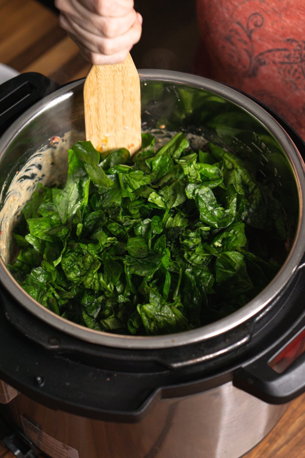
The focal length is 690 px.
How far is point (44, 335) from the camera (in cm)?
51.6
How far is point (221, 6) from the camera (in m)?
0.747
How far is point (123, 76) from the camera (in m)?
0.637
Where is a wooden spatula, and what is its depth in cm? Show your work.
Location: (113, 107)
Endpoints: (111, 64), (115, 148)
Apparent span = sqrt((115 - 111)^2 + (148 - 64)^2) = 84 px
Physical span ≈ 8.0 cm
Depth = focal length * physical span / apparent span = 690 * 8.0 / 84 = 65.7 cm
